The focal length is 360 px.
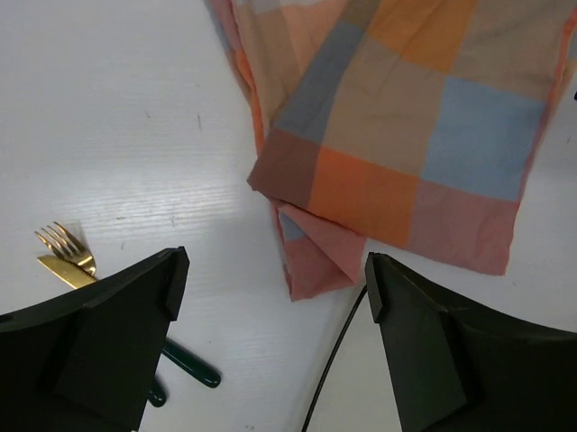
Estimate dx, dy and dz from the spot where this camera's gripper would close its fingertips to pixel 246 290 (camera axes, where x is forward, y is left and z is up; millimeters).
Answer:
(185, 34, -50)

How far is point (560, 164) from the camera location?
363mm

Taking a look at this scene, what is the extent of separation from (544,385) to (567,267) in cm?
41.1

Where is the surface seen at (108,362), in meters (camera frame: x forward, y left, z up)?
(0.094, 0.048, -0.038)

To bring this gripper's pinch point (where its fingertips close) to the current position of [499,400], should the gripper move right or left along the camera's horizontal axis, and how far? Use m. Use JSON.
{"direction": "right", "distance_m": 0.044}

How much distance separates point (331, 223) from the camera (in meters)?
0.324

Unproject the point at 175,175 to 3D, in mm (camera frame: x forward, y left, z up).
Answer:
(322, 103, 40)

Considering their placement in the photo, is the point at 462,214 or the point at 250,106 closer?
the point at 250,106

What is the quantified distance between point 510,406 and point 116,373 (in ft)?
0.312

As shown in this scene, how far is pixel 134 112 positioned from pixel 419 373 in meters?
0.311

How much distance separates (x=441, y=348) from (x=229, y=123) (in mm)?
282

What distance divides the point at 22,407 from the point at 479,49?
0.409m

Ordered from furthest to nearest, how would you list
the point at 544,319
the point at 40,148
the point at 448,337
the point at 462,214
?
the point at 544,319 > the point at 462,214 > the point at 40,148 > the point at 448,337

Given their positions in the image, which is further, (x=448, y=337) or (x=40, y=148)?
(x=40, y=148)

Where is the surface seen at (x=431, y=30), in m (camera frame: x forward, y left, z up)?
(0.329, -0.134, 0.178)

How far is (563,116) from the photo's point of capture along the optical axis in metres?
0.358

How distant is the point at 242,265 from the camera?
1.092ft

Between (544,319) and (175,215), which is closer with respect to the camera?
(175,215)

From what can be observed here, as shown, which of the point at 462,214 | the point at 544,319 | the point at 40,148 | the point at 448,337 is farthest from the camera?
the point at 544,319

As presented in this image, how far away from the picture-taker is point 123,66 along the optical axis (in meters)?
0.311

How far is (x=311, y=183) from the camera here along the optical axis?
315mm

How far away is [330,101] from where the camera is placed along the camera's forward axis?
320mm

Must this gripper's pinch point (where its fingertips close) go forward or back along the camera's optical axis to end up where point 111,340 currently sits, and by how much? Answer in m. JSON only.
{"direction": "back", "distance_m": 0.054}

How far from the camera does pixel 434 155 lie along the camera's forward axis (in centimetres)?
33.9

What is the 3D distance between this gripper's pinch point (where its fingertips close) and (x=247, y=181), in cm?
16.3

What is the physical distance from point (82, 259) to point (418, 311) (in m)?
0.311

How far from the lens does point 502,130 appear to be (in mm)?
345
